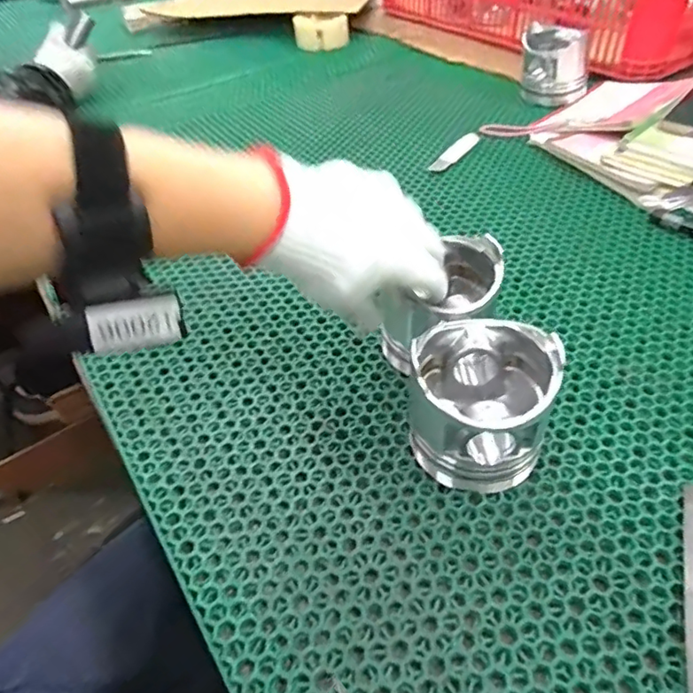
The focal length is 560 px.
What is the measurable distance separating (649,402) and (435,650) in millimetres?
238

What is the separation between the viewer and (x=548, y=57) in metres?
0.73

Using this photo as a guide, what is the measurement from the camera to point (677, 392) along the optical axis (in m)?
0.41

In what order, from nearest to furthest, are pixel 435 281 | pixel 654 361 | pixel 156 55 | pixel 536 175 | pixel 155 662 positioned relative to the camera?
pixel 435 281 < pixel 654 361 < pixel 155 662 < pixel 536 175 < pixel 156 55

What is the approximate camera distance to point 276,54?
99.7cm

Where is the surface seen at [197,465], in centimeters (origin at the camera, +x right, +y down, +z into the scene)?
(-10.6, 8.4, 40.2)

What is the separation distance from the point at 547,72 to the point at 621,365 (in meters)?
0.50

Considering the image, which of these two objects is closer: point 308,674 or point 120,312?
point 120,312

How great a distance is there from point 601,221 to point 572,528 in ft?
1.16

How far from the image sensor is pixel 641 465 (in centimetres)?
37.1

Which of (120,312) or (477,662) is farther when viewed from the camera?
(477,662)

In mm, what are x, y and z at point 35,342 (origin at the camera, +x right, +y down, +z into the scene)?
(-704, -10, 1290)

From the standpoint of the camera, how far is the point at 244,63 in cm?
98.1

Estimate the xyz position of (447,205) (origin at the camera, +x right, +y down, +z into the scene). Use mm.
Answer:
(111, -156, 607)

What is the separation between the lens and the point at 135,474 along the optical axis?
39.9cm

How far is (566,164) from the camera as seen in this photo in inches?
25.40

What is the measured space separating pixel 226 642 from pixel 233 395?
7.08 inches

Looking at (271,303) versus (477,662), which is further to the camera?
(271,303)

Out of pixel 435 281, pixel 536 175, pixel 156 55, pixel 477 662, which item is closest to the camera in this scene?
pixel 477 662

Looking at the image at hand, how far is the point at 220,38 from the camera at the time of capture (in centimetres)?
104.6

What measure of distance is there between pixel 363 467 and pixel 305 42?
87.7 cm

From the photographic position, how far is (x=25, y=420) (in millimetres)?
1261

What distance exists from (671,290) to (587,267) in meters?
0.07
